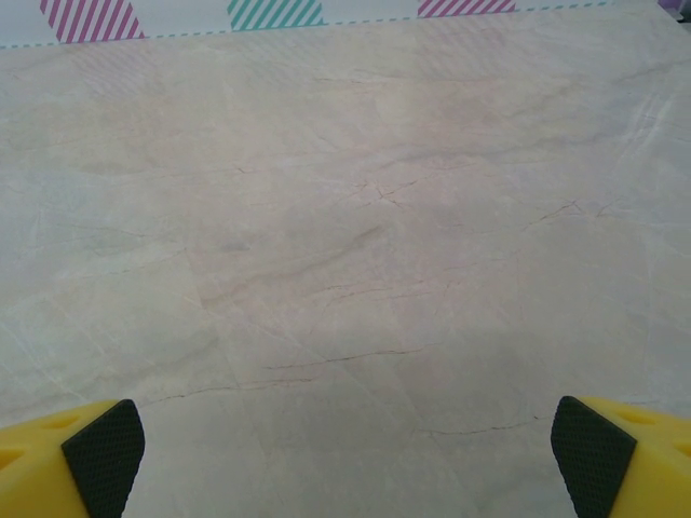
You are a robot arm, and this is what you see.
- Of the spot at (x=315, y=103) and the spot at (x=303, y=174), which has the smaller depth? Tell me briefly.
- the spot at (x=303, y=174)
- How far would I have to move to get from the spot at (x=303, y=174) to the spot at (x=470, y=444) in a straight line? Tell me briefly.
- About 16.7 cm, straight-line.
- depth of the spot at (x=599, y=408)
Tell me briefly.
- 8.0 cm, roughly.
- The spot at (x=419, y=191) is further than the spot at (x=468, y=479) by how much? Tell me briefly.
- Approximately 8.9 cm.
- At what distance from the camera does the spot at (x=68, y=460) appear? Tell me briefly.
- Depth: 7.0 cm.
